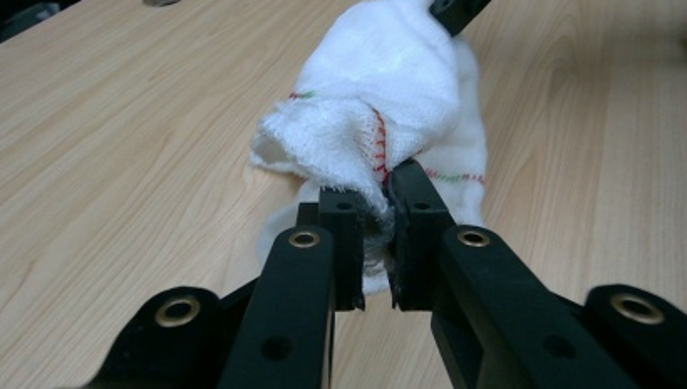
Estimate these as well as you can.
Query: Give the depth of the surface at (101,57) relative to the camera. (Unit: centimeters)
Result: 32.5
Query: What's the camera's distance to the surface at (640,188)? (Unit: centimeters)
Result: 21.4
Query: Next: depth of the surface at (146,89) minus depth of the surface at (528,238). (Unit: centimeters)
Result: 9.6
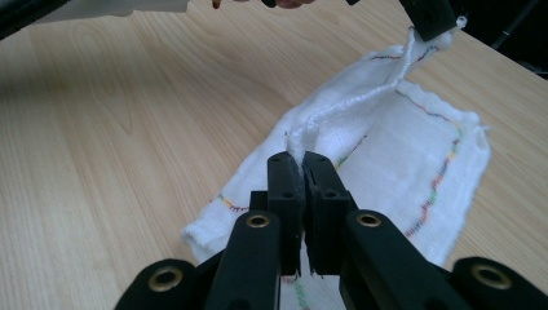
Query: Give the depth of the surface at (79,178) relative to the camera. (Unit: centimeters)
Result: 19.2
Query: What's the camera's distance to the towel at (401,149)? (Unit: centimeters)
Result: 25.3
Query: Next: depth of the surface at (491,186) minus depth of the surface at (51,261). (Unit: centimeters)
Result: 8.2
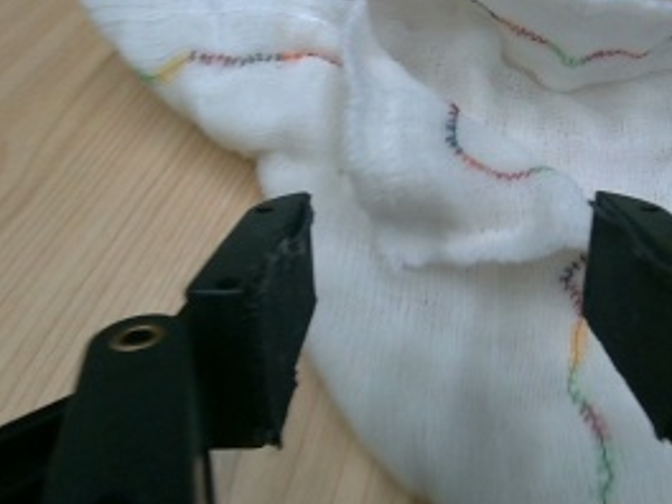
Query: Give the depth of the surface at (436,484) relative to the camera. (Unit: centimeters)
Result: 12.8
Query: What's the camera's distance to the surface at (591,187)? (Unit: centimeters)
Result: 16.4
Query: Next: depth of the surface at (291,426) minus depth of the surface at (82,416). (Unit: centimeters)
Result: 7.4
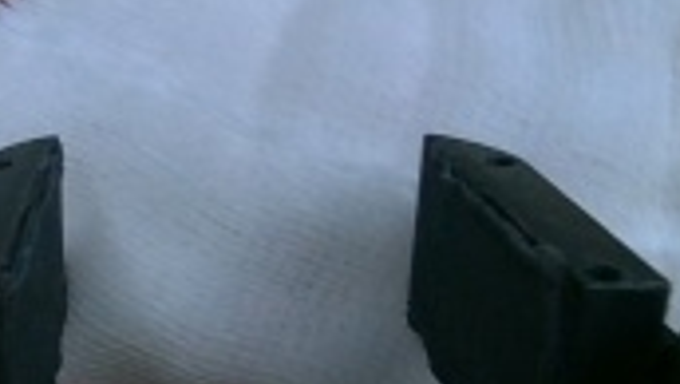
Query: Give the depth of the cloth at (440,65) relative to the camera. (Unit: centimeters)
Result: 12.0
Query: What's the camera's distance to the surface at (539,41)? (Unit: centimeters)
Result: 12.5
